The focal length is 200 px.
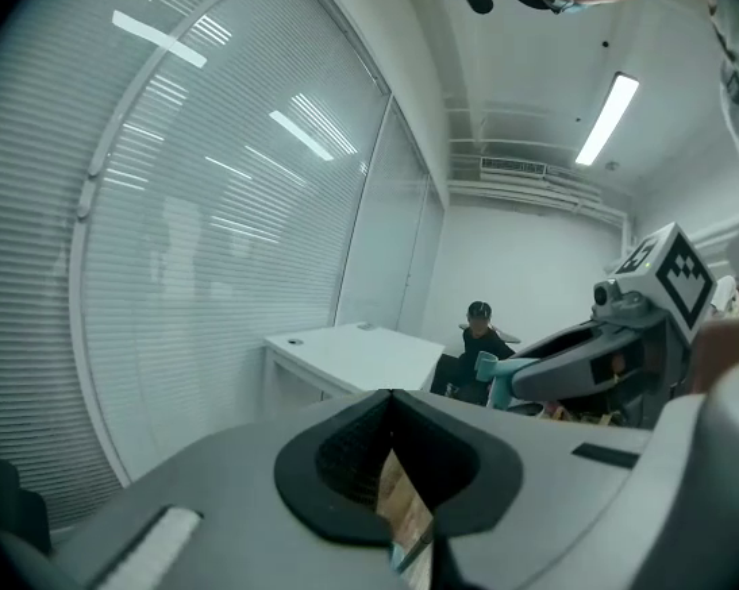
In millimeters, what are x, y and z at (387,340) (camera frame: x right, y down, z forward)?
(95, 254, 1105)

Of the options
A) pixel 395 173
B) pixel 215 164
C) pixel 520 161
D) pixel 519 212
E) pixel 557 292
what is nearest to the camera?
pixel 215 164

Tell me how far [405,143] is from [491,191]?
1.895 m

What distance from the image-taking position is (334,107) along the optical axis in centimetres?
79.6

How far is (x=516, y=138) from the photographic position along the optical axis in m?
2.019

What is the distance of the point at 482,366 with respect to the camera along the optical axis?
153 mm

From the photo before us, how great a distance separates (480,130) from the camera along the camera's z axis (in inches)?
81.42

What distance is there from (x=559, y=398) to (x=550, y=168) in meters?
3.595

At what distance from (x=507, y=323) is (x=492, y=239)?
132.1 centimetres

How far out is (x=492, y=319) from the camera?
273.4 centimetres

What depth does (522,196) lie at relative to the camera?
2.369 meters

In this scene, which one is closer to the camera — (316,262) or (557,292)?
(316,262)

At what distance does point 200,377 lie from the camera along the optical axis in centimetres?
59.0

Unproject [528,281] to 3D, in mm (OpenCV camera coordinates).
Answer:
(2384, -198, 2556)

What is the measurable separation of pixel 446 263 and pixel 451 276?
0.214 metres

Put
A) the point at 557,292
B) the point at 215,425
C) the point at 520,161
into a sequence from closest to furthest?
the point at 215,425, the point at 520,161, the point at 557,292

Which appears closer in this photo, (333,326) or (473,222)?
(333,326)

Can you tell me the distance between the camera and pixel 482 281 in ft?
9.286

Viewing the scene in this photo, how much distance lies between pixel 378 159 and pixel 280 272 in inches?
38.84

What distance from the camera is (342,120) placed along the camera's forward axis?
866 millimetres

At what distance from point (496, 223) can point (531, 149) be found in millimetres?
1273

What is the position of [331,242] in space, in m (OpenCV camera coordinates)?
(-0.200, -0.276, 1.045)

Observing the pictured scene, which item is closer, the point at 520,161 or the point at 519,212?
the point at 520,161
